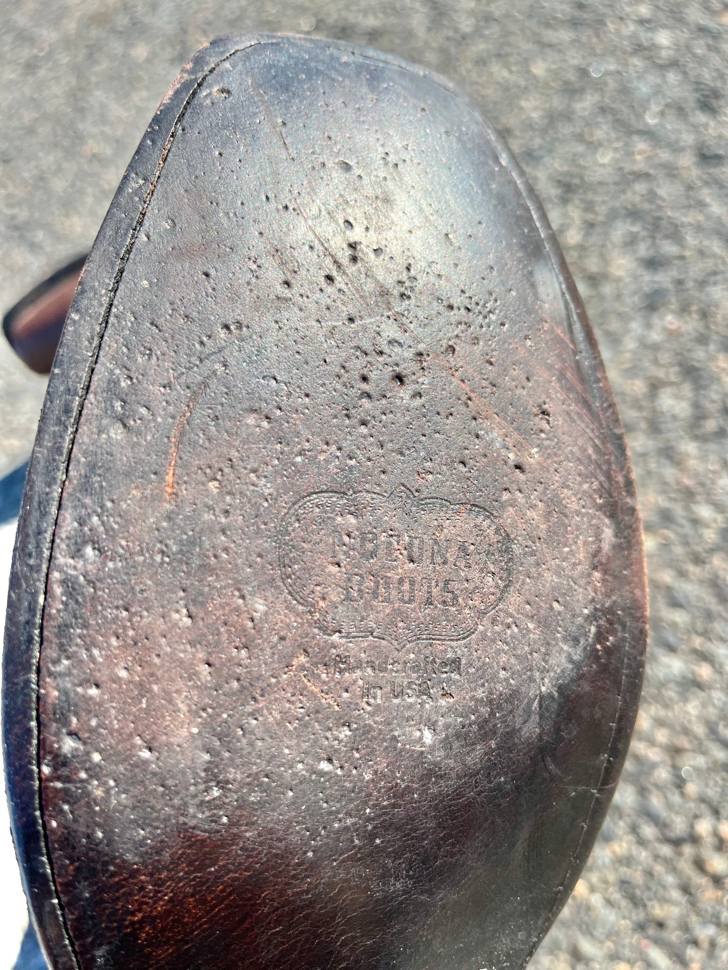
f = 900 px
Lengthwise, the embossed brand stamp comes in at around 4 cm.
